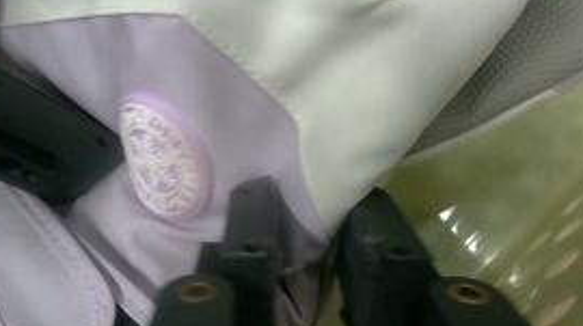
[request] Suppose the image were accidentally flipped left-to-right. On which side of centre would the round embroidered badge then be, left or right?
[reply] right
[request] Of the two upright gridlines in a rule-of-thirds overlay, which one, left or right, is more distant from the round embroidered badge?
[reply] right
[request] If you stood in front of the camera, facing it, which way, left or right, would you turn your head to look straight at the pale green plastic basket at (562, 210)?
[reply] left
